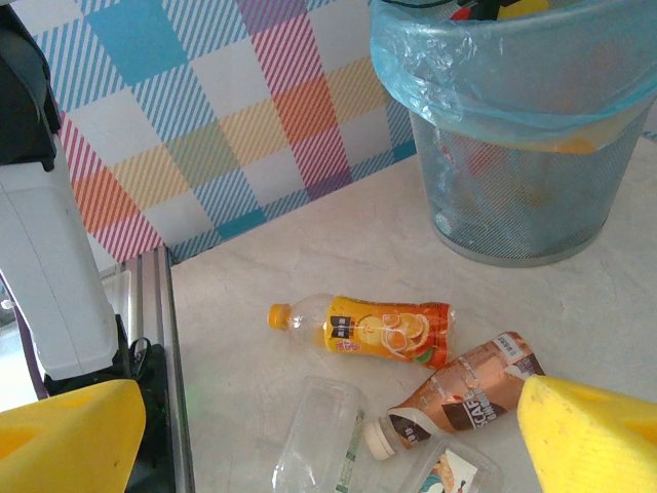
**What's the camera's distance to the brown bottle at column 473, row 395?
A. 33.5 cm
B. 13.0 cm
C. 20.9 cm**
A

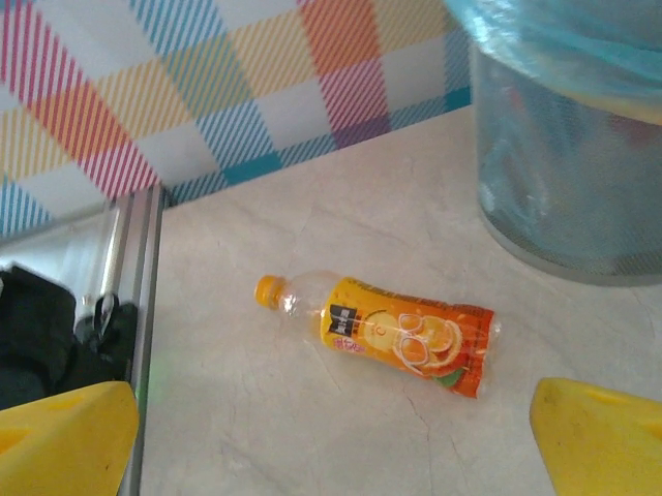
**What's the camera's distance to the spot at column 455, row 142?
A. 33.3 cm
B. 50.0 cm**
B

